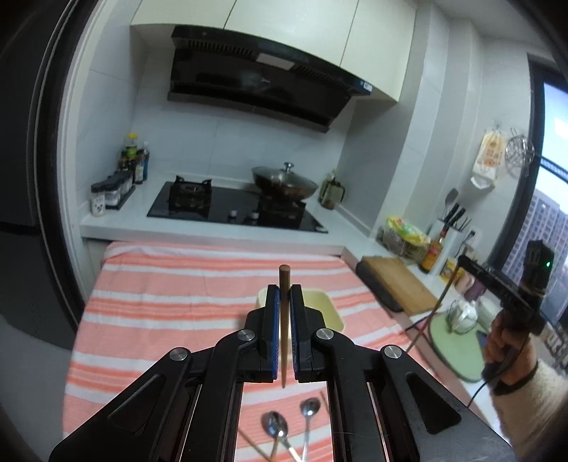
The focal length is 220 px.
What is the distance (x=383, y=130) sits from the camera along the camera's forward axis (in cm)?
98.5

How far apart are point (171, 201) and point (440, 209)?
4.126ft

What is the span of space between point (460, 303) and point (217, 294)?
76.9cm

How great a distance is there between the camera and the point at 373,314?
61.8cm

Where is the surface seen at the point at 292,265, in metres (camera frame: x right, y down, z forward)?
(0.036, 0.106, 0.763)

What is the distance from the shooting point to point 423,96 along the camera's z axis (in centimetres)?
75.0

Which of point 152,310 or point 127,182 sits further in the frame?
point 127,182

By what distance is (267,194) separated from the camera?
1.00 metres

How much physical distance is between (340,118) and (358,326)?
3.950 feet

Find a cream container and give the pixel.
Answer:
(321, 306)

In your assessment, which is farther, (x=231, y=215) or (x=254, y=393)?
(x=231, y=215)

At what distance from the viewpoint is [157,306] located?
446mm

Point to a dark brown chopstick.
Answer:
[284,320]

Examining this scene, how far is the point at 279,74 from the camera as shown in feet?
2.68

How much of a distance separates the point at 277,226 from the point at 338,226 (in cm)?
36.5

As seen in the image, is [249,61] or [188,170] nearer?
[249,61]

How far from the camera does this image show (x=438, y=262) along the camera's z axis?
0.85 metres

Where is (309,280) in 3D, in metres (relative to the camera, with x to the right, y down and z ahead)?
(0.089, 0.151, 0.714)

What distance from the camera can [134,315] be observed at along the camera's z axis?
1.300ft
